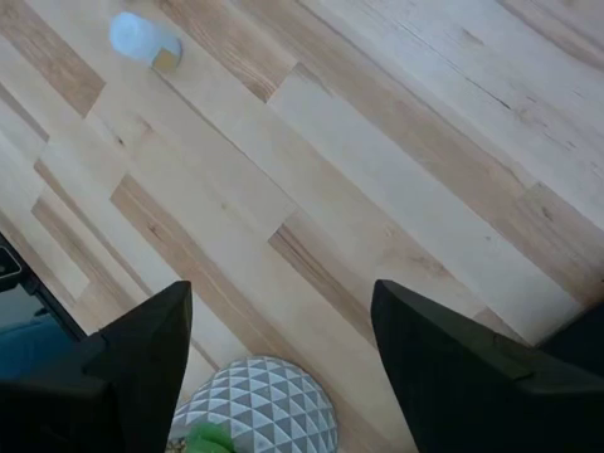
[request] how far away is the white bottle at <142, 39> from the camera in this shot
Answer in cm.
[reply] Estimated at 32.2 cm.
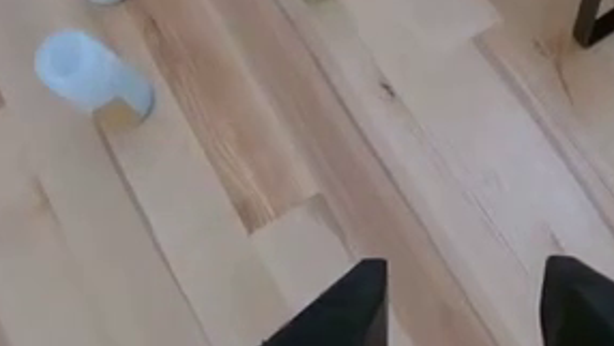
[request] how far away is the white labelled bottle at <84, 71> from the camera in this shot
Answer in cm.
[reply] Estimated at 33.5 cm.
